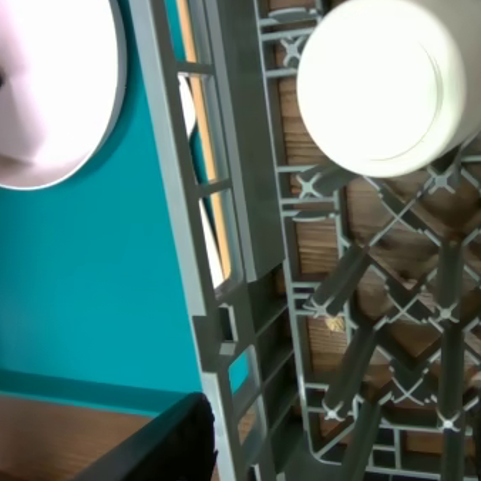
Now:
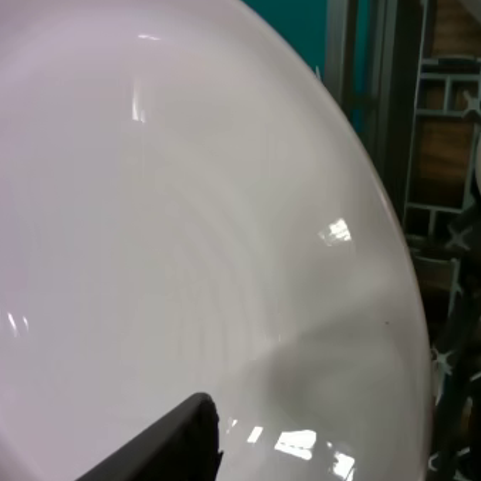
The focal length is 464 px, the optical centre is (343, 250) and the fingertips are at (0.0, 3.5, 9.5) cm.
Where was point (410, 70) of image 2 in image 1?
[248, 33]
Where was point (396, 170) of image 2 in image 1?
[256, 138]
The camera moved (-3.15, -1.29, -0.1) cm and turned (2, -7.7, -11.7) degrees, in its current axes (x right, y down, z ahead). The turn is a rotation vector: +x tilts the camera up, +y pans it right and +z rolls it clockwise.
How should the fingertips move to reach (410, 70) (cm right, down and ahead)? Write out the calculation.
Match in image 1: (248, 33)
Lens distortion: small
Without the rotation = (248, 33) rotated by (-2, 7.7, 11.7) degrees = (355, 47)
Disparity in x = 355 − 410 = -55 px
Pixels from centre = 355 − 343 = 12 px
Depth = (focal length × move right − pixels from centre × move ahead) ÷ disparity = (464 × (-3.15) − 12 × (-0.1)) ÷ (-55) = (-1461.6 − (-1.2)) ÷ (-55) = -1460.4 ÷ (-55) = 26.6 cm
Right of the camera = (x − centre x) × depth ÷ focal length = (410 − 343) × 26.6 ÷ 464 = 3.8 cm
Down from the camera = (y − centre y) × depth ÷ focal length = (70 − 250) × 26.6 ÷ 464 = -10.3 cm
From the fingertips = (right, down, depth) − fingertips = (3.8, -10.3, 26.6) − (0.0, 3.5, 9.5) = (3.8, -13.8, 17.1) cm
If I closed now, would that point be between the fingertips? no
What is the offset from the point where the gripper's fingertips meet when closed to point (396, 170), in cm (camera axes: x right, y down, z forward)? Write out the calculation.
Match in image 1: (256, 138)
Lens distortion: small
Without the rotation = (256, 138) rotated by (-2, 7.7, 11.7) degrees = (342, 148)
Disparity in x = 342 − 396 = -54 px
Pixels from centre = 342 − 343 = -1 px
Depth = (focal length × move right − pixels from centre × move ahead) ÷ disparity = (464 × (-3.15) − (-1) × (-0.1)) ÷ (-54) = (-1461.6 − 0.1) ÷ (-54) = -1461.7 ÷ (-54) = 27.1 cm
Right of the camera = (x − centre x) × depth ÷ focal length = (396 − 343) × 27.1 ÷ 464 = 3.1 cm
Down from the camera = (y − centre y) × depth ÷ focal length = (170 − 250) × 27.1 ÷ 464 = -4.7 cm
From the fingertips = (right, down, depth) − fingertips = (3.1, -4.7, 27.1) − (0.0, 3.5, 9.5) = (3.1, -8.2, 17.6) cm
If I closed now, would that point be between the fingertips? no
